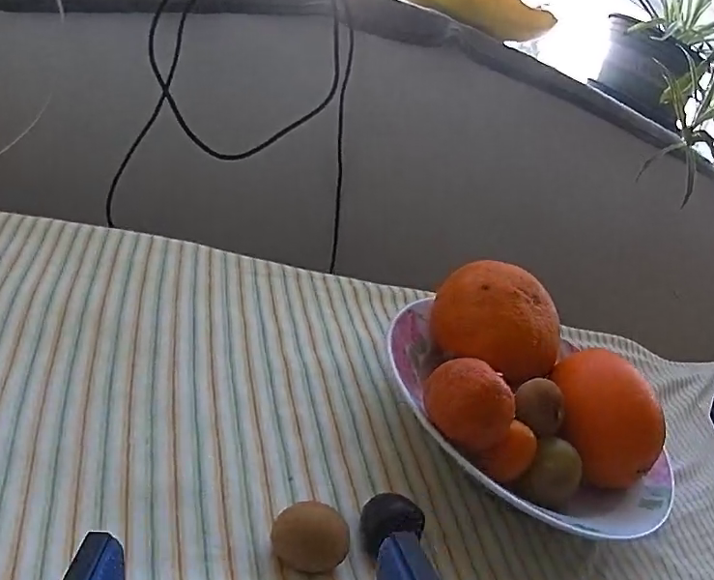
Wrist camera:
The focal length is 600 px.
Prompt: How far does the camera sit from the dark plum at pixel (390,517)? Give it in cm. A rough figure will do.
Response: The depth at the dark plum at pixel (390,517) is 21 centimetres.

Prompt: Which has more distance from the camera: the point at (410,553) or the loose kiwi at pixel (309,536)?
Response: Of the pair the loose kiwi at pixel (309,536) and the point at (410,553), the one farther out is the loose kiwi at pixel (309,536).

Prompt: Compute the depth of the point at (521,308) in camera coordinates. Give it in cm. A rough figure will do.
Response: The depth at the point at (521,308) is 29 centimetres.

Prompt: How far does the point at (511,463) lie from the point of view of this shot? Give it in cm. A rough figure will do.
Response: Along the camera's viewing axis, the point at (511,463) is 24 centimetres out.

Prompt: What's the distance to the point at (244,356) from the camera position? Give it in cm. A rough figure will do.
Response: Looking through the camera, the point at (244,356) is about 29 centimetres away.

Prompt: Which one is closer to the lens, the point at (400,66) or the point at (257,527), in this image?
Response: Of the point at (257,527) and the point at (400,66), the one nearer the lens is the point at (257,527).

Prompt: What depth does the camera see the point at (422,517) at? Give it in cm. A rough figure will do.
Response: From the look of it, the point at (422,517) is 21 centimetres from the camera.

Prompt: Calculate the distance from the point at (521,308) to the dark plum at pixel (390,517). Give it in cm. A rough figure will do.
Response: Measured in 3D, the distance from the point at (521,308) to the dark plum at pixel (390,517) is 13 centimetres.

